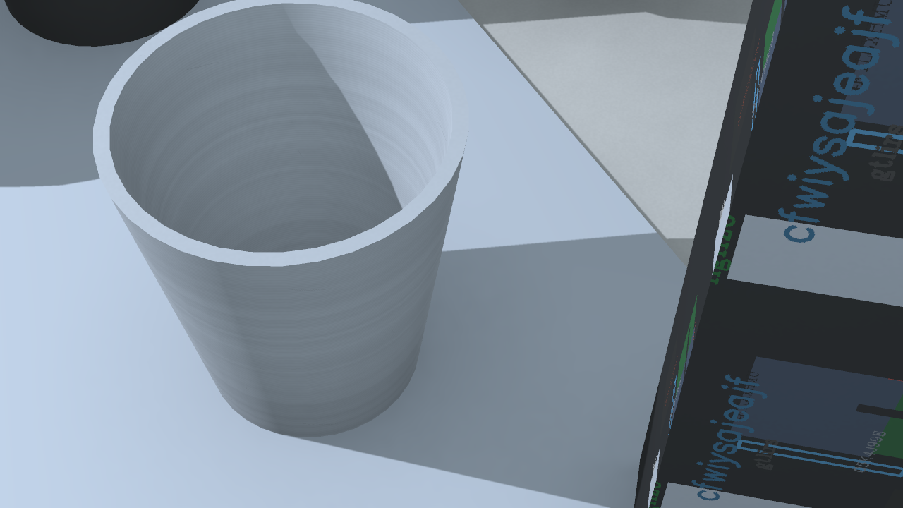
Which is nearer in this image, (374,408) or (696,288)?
(696,288)

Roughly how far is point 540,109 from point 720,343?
0.562 feet

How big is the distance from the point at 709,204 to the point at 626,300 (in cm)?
11.2

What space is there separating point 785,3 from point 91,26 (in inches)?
10.20

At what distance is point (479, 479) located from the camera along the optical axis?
278 mm

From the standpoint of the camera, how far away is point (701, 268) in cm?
19.2

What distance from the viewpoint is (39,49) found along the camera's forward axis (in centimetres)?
35.9

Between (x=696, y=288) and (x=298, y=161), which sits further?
(x=298, y=161)

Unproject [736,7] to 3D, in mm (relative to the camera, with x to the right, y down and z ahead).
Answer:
(83, -72, 374)

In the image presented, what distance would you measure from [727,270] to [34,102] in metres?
0.234

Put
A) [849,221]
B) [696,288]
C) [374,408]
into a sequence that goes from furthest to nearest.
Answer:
[374,408]
[696,288]
[849,221]

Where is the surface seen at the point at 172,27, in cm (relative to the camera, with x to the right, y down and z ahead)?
(-5.5, -4.5, 25.4)

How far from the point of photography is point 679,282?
1.017 feet

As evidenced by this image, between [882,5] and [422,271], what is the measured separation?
128 mm

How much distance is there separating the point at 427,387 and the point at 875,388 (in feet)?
0.417

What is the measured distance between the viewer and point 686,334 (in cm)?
20.2

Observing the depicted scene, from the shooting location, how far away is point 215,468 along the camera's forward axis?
0.915 feet

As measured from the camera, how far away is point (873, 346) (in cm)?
17.6

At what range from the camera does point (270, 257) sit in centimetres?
21.9

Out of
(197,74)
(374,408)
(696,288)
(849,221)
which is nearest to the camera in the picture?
(849,221)

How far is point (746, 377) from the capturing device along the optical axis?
0.615 feet

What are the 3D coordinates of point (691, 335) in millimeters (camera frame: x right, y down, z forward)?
(35, 12, 190)
